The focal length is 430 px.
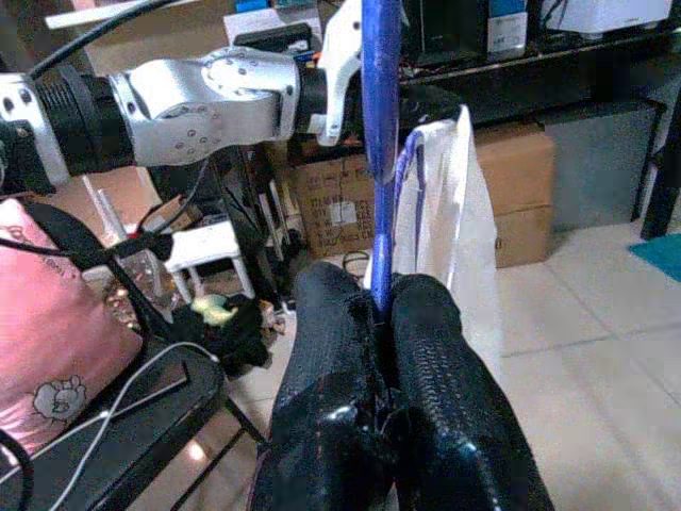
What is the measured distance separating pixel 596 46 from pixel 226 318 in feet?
4.074

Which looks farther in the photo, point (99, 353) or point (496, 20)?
point (496, 20)

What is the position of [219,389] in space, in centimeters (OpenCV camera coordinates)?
(-22.6, 26.5, 79.8)

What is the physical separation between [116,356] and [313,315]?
0.906m

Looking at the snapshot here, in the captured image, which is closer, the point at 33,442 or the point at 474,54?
the point at 33,442

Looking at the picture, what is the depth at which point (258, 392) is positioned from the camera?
117.4 cm

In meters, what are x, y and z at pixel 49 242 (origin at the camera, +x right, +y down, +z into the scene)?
(-0.548, -0.010, 0.800)

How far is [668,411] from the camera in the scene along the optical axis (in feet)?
2.979

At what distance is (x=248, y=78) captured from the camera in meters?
0.287

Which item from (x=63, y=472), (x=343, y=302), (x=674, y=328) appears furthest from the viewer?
(x=674, y=328)

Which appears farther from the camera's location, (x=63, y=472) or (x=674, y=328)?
(x=674, y=328)

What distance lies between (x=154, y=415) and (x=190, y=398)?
0.215 feet

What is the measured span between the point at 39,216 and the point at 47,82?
708 millimetres

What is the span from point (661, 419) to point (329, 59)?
1.039 metres

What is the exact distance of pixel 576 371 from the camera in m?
1.010

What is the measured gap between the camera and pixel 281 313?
143.7 centimetres

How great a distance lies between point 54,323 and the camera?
75.0cm

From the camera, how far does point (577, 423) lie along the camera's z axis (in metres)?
0.910

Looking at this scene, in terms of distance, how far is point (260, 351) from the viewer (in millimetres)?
1269

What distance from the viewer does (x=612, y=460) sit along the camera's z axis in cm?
85.0

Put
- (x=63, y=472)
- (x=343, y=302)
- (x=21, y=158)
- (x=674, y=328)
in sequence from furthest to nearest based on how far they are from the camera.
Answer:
(x=674, y=328) → (x=63, y=472) → (x=21, y=158) → (x=343, y=302)

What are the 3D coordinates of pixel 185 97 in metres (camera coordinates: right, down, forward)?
(-0.096, -0.094, 0.266)

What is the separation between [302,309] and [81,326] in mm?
861
